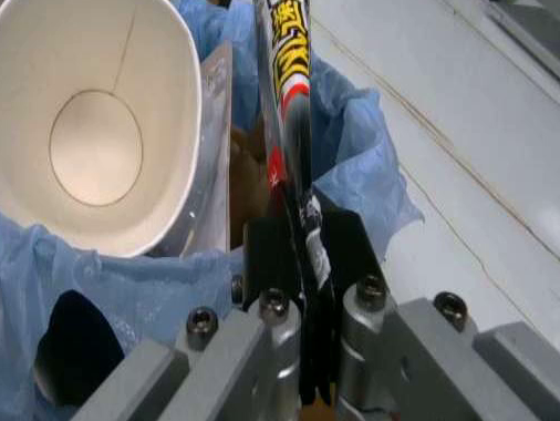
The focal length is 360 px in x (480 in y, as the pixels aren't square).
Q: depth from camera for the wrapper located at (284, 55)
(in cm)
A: 13.5 cm
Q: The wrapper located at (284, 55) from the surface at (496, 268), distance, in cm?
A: 31.2 cm
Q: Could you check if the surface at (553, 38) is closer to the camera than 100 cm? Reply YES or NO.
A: YES
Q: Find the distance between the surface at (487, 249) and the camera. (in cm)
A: 36.5 cm
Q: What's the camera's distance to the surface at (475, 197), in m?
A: 0.404 m
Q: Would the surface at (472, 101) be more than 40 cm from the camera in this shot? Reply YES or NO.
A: YES
